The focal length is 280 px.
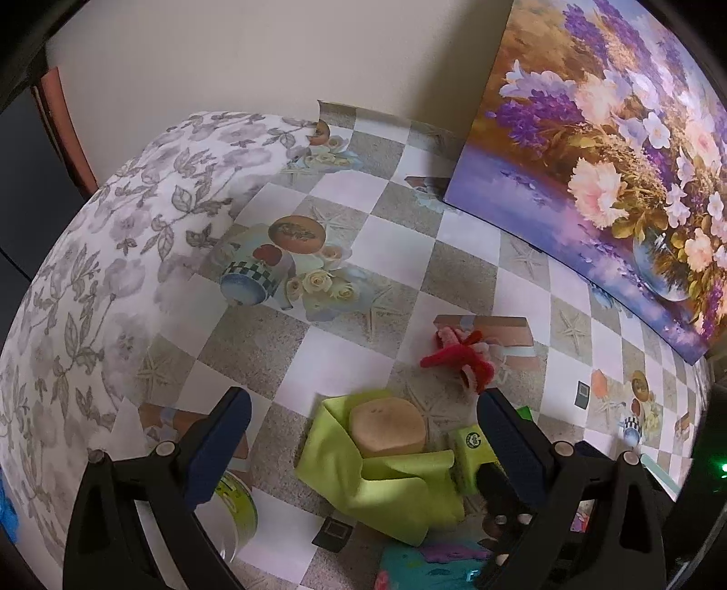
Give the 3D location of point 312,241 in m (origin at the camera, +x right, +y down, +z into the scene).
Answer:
(-0.043, -0.060, 0.232)

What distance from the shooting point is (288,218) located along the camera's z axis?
0.241 m

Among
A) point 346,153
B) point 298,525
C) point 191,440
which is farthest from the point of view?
point 346,153

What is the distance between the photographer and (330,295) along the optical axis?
0.212 meters

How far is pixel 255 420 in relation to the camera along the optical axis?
16.6 centimetres

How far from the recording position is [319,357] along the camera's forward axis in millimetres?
190

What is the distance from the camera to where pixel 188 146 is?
11.54 inches

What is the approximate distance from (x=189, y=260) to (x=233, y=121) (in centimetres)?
27.9

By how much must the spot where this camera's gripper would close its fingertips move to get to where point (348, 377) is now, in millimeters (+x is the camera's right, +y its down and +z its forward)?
(-9, 10, 56)

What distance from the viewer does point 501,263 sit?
246mm

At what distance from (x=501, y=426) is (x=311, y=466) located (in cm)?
11.6

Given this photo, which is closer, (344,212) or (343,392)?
(343,392)

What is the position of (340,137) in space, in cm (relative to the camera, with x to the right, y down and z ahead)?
(-2.7, -21.5, 29.4)

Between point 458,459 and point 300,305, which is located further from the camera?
point 300,305

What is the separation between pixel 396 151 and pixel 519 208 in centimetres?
15.3

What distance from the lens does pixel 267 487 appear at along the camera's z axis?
0.148 meters

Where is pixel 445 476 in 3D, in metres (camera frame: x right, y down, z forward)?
(0.051, 0.100, 0.144)

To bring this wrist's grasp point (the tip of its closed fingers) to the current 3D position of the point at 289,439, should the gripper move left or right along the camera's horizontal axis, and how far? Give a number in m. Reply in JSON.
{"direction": "left", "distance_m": 0.047}

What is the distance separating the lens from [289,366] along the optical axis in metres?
0.185

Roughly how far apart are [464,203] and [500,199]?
3.9 centimetres

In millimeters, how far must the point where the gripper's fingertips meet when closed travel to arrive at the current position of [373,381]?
59

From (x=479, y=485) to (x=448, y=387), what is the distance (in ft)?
0.255

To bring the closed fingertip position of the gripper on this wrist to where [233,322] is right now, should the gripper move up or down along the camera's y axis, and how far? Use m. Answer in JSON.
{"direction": "up", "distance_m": 0.027}

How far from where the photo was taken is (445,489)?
141 mm

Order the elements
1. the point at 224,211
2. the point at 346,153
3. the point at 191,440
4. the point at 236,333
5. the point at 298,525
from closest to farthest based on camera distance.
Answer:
the point at 191,440
the point at 298,525
the point at 236,333
the point at 224,211
the point at 346,153

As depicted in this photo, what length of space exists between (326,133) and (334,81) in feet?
0.299
